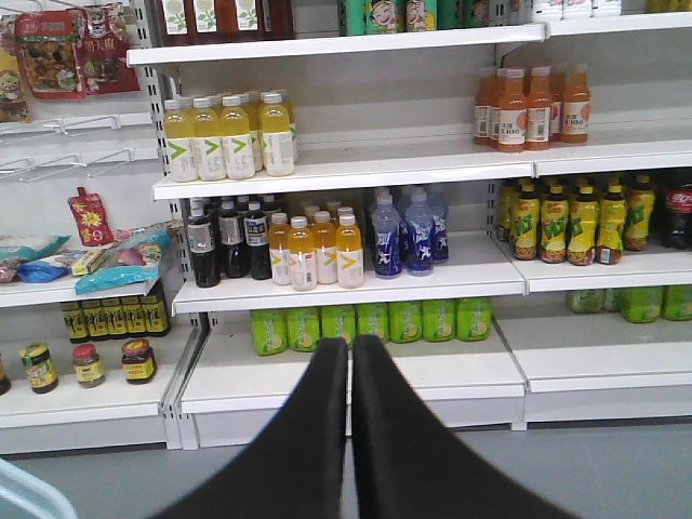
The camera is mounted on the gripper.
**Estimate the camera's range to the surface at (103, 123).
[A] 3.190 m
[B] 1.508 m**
B

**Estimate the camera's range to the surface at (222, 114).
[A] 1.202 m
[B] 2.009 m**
A

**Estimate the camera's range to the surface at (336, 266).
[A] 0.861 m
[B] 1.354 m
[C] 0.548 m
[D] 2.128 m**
B

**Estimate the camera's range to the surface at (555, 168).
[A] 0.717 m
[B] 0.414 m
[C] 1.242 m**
C

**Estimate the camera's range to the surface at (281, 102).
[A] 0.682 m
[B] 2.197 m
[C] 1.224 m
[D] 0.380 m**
C

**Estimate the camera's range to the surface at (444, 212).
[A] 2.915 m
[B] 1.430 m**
B

